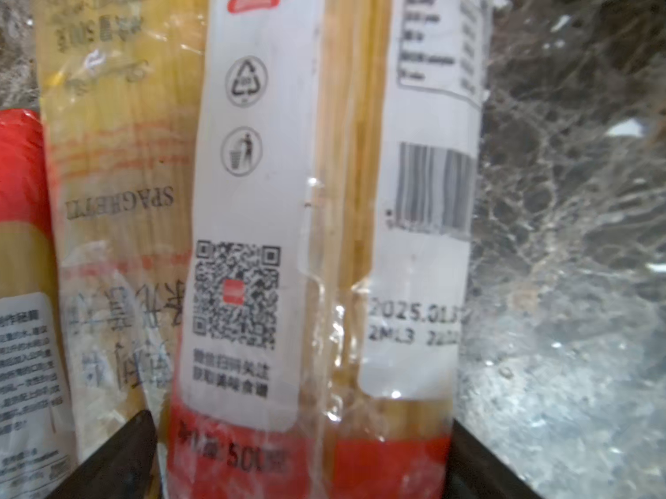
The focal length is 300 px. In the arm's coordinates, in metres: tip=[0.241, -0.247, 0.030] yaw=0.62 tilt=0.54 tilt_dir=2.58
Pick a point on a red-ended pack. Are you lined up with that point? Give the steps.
Red-ended pack: at (253, 275)
Where the gripper would land: (286, 428)
Error right in the image ≈ -0.002 m
Error up in the image ≈ 0.046 m
Image right, in the arm's axes = (cos(yaw), sin(yaw)) = (cos(0.62), sin(0.62)) = (0.814, 0.581)
Image up, in the arm's axes = (-sin(yaw), cos(yaw)) = (-0.581, 0.814)
Move = error right · image right + error up · image up = -0.002 · (0.814, 0.581) + 0.046 · (-0.581, 0.814) = (-0.028, 0.036) m
New position = tip + move = (0.241, -0.247) + (-0.028, 0.036) = (0.213, -0.211) m
Distance to move = √((-0.028)² + 0.036²) = 0.046 m
Lined up (within 0.02 m)? 0.046 ≥ 0.02, so no
